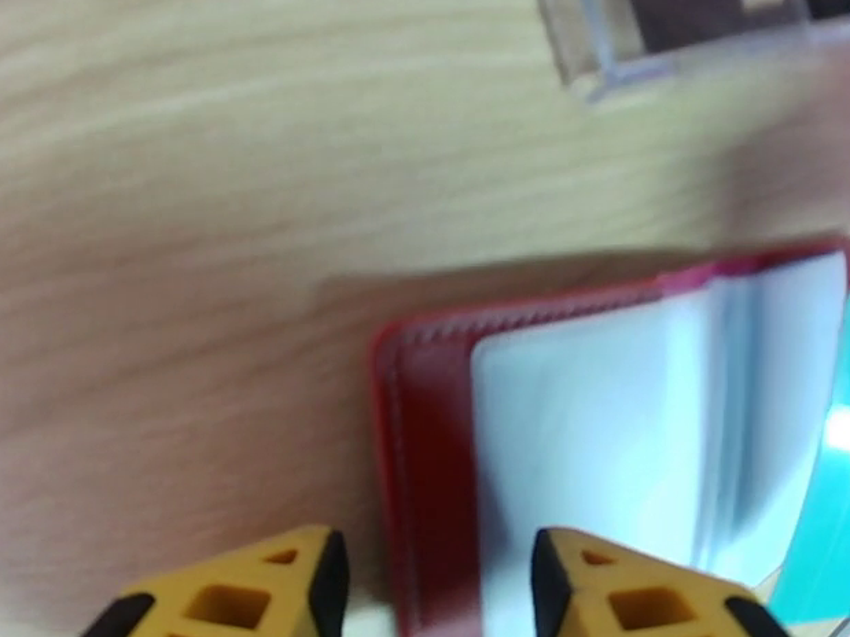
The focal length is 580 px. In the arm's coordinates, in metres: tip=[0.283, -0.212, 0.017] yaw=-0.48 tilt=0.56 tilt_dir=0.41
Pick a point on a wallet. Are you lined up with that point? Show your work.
Wallet: at (648, 416)
Going straight down, the gripper lands at: (434, 539)
Gap right in the picture ≈ 0.045 m
Gap up in the picture ≈ 0.018 m
Picture right, in the arm's axes = (cos(yaw), sin(yaw)) = (cos(-0.48), sin(-0.48)) = (0.887, -0.462)
Picture up, in the arm's axes = (-sin(yaw), cos(yaw)) = (0.462, 0.887)
Move = gap right × picture right + gap up × picture up = 0.045 × (0.887, -0.462) + 0.018 × (0.462, 0.887) = (0.048, -0.005) m
Target = tip + move = (0.283, -0.212) + (0.048, -0.005) = (0.331, -0.217) m
Length of the move = √(0.048² + (-0.005)²) = 0.048 m
Lined up (within 0.02 m)? 0.048 ≥ 0.02, so no
